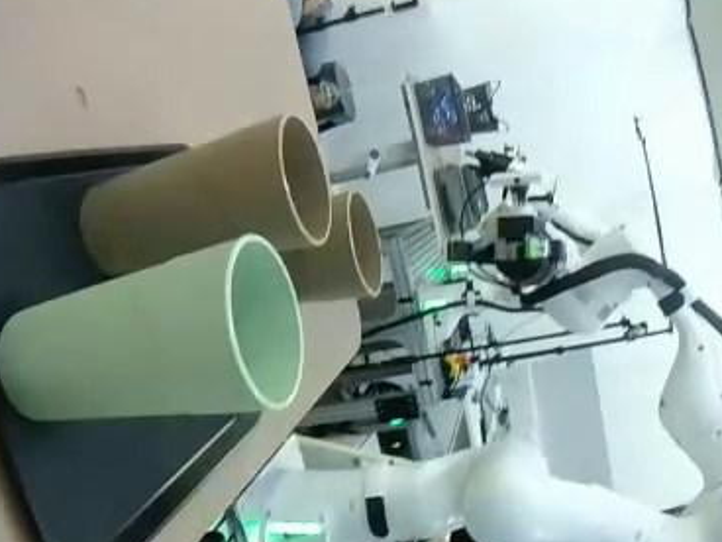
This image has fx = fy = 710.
In this image, the depth of the mint cup at pixel column 148, row 334 is roughly 32.4 cm.
The surface at column 367, row 110 is at a depth of 347.4 cm.
The distance separating the surface at column 367, row 110 and the mint cup at pixel column 148, row 334 is roughly 325.8 cm.
Looking at the surface at column 528, row 531 and the surface at column 6, row 482, what sits nearer the lens is the surface at column 6, row 482.
From the viewpoint of this photo, the surface at column 299, row 330 is 38.7 cm away.
Depth comparison of the surface at column 446, row 379 and the surface at column 354, row 59: the farther is the surface at column 354, row 59.
The distance from the surface at column 6, row 482 to the surface at column 354, row 59 is 332.1 cm.
The actual distance between the surface at column 20, row 366 and the surface at column 528, row 531 is close to 65.2 cm.
